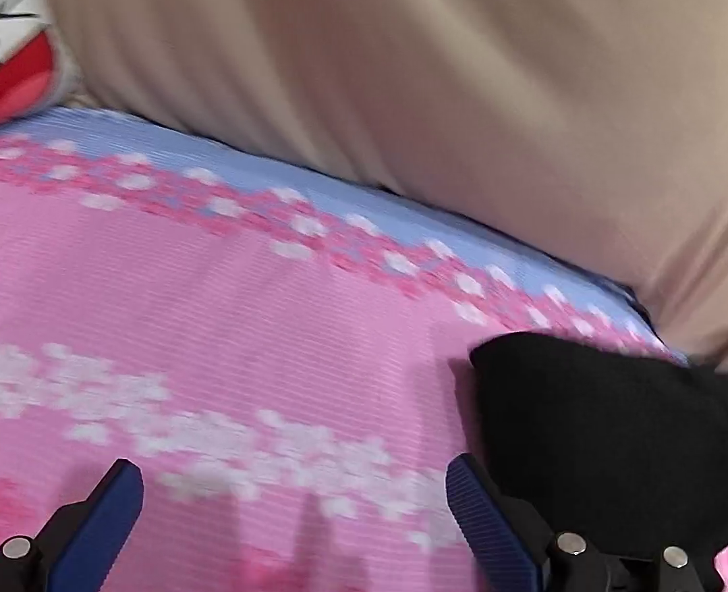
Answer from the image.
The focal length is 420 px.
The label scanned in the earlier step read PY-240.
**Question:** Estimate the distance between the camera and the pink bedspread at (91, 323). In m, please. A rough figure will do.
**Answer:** 0.24

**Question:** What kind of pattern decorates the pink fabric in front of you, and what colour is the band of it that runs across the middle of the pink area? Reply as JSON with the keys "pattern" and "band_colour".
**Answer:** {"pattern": "floral", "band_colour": "white"}

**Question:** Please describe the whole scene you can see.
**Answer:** Your two gripper fingers reach in at the bottom over a pink cloth with flower designs and a blue border. A dark, black item lies on the right, and a large beige, softly creased surface fills the top. Part of something red and white shows in the top left corner.

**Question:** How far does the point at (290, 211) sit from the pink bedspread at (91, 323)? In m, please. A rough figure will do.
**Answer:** 0.26

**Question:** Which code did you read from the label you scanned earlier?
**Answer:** PY-240

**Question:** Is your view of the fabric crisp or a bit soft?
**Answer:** A bit soft and blurry

